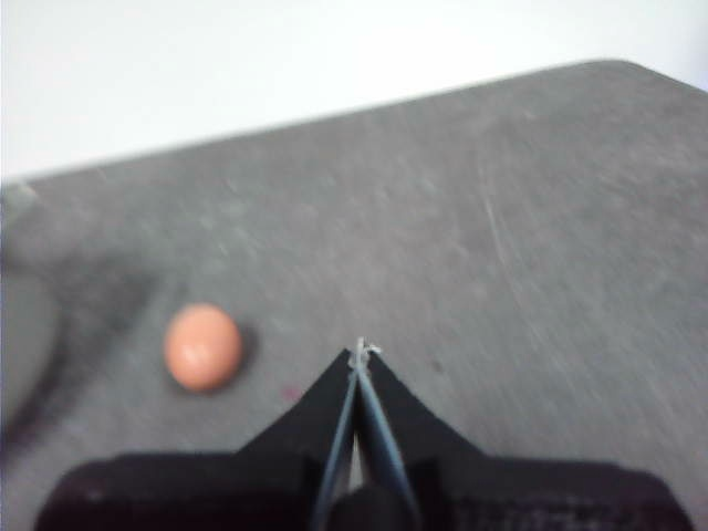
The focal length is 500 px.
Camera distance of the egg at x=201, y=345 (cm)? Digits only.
29.6

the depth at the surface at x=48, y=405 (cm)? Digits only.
32.7

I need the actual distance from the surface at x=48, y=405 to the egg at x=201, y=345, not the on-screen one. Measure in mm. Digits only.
122

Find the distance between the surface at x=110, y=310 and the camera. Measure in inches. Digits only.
16.1

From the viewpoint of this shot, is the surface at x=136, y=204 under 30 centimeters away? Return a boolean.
false

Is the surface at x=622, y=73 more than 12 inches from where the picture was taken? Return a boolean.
true

